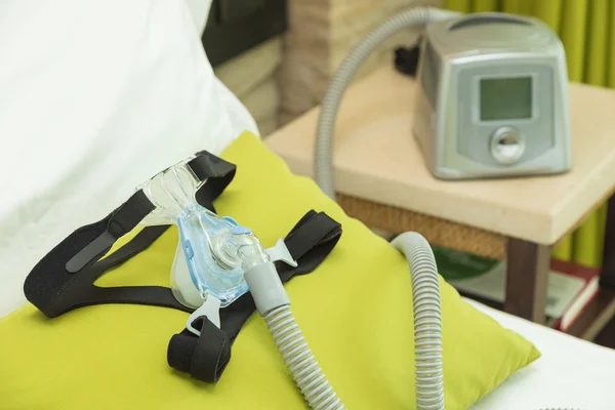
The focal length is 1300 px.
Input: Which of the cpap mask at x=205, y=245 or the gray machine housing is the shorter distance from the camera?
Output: the cpap mask
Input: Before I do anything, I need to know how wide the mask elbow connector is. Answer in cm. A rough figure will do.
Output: 2 cm
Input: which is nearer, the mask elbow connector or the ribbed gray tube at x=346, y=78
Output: the mask elbow connector
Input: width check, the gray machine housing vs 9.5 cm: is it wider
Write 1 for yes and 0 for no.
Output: 1
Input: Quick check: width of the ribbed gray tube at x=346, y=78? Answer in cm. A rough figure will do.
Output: 2 cm
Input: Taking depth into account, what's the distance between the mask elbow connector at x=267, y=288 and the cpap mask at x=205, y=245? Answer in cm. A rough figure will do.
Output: 8 cm
